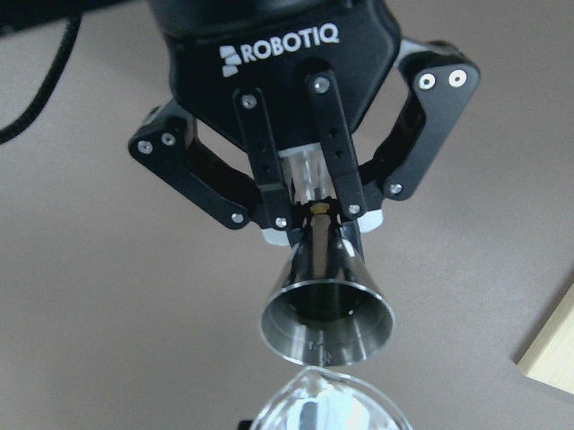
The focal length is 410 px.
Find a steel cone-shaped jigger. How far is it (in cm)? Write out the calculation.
Pixel: (326, 317)
Edge pixels: (305, 364), (359, 256)
Apparent size = √((359 − 305)² + (364 − 256)²) = 121 px
Physical size ≈ 5.4 cm
Depth = focal length × physical size / apparent size = 410 × 5.4 / 121 = 18.3 cm
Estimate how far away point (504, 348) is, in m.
0.414
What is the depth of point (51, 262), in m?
0.381
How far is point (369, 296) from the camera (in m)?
0.182
